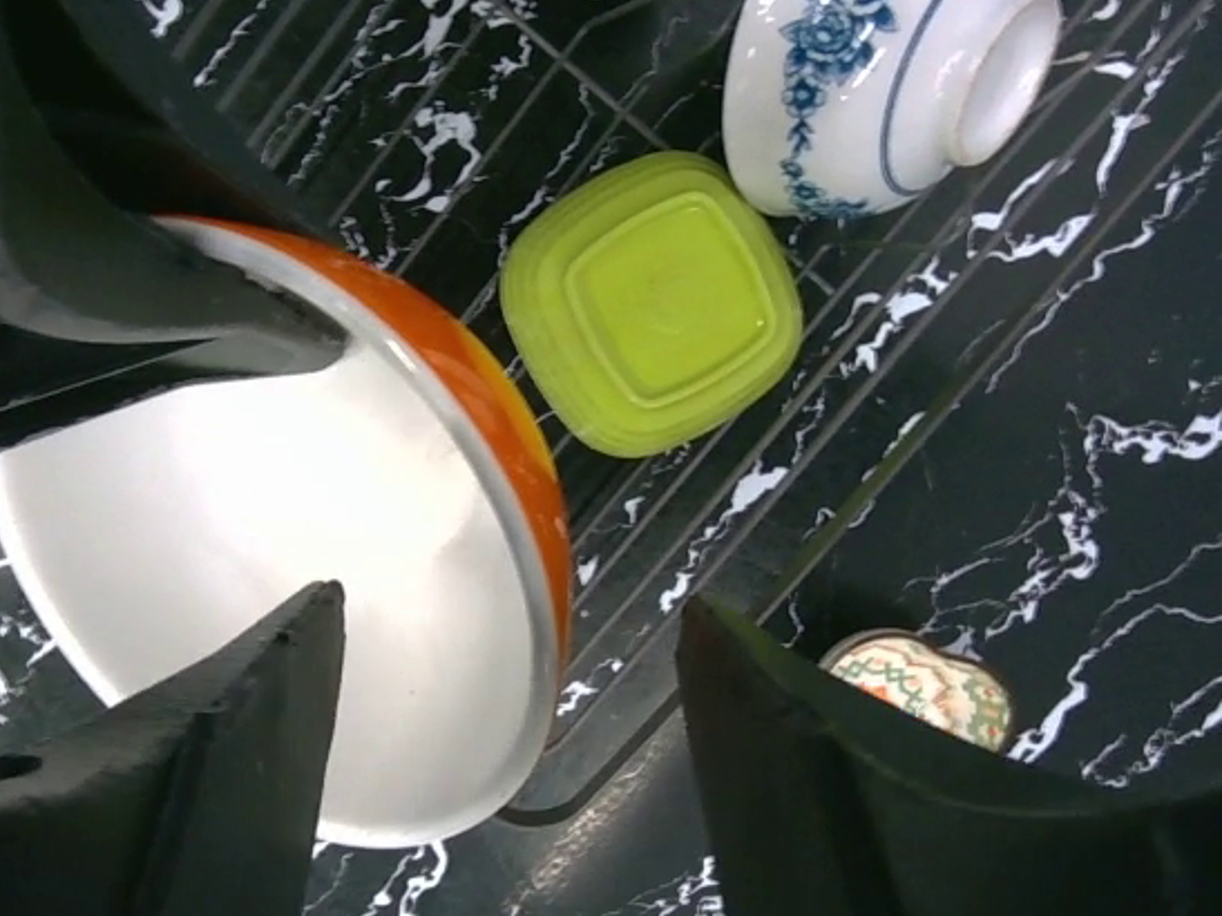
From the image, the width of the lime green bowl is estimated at 9.5 centimetres.
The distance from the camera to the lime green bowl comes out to 29.0 centimetres.
